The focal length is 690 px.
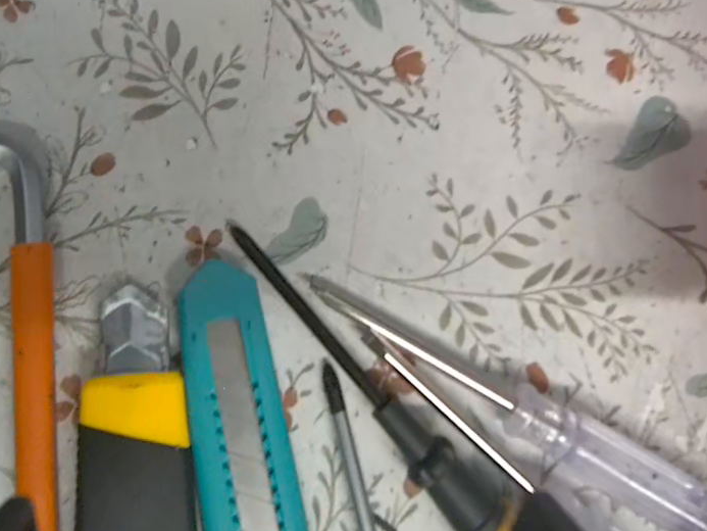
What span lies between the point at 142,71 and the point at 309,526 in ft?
0.450

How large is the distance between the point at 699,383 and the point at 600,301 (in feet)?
0.135

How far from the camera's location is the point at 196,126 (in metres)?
0.209

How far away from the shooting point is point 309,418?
0.712 feet

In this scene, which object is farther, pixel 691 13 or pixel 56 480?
pixel 691 13

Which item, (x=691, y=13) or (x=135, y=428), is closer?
(x=135, y=428)

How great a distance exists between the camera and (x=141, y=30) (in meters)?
0.204

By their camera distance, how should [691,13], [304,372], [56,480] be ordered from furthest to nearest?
[691,13] → [304,372] → [56,480]

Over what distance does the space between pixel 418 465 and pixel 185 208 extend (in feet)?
0.320

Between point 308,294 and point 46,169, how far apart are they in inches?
3.46

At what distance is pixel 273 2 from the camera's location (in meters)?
0.216

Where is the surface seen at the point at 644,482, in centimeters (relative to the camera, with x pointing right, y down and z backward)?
(8.3, 5.7, -22.7)

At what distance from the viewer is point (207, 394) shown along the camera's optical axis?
0.658 ft

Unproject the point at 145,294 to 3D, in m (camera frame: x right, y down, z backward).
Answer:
(-0.063, 0.007, -0.203)

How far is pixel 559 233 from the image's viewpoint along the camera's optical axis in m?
0.239

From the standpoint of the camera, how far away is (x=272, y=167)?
0.215m

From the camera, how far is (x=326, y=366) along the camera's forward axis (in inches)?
8.53

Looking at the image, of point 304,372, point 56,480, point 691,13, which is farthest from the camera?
point 691,13

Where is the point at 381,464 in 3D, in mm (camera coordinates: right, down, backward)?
(6, 54, -223)

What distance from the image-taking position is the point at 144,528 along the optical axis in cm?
19.2

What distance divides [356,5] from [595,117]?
0.296 feet

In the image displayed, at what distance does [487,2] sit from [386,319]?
0.107m
